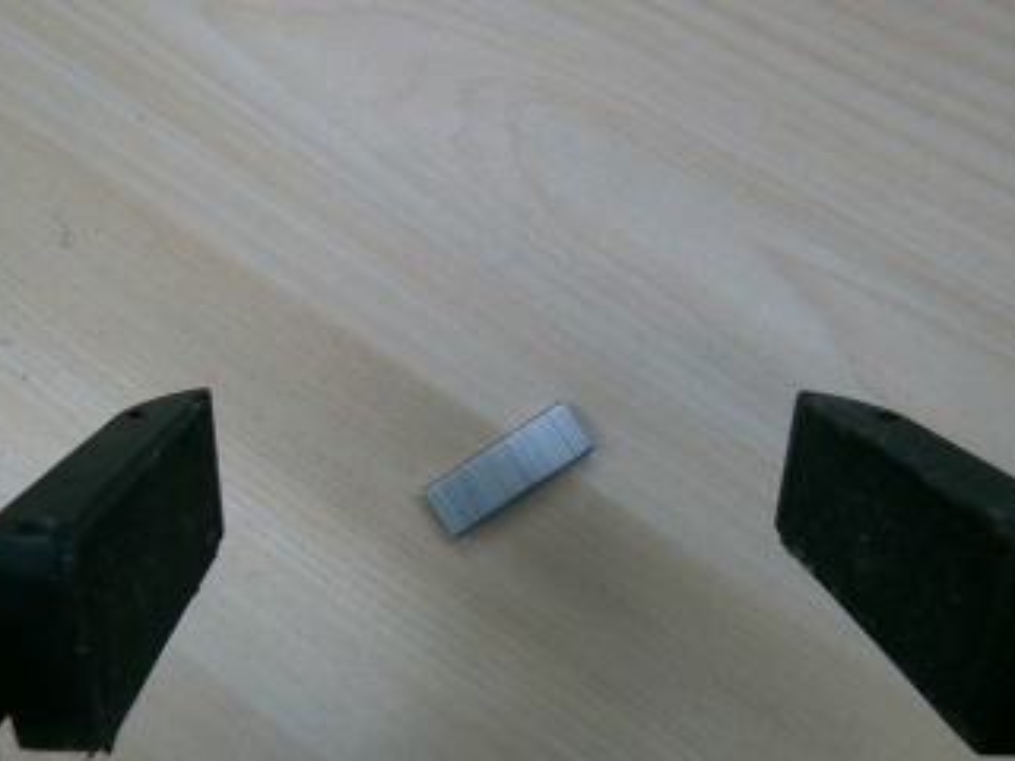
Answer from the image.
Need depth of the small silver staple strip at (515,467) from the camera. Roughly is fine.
The range from the camera to the small silver staple strip at (515,467) is 15 centimeters.
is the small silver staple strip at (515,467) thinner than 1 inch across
Yes.
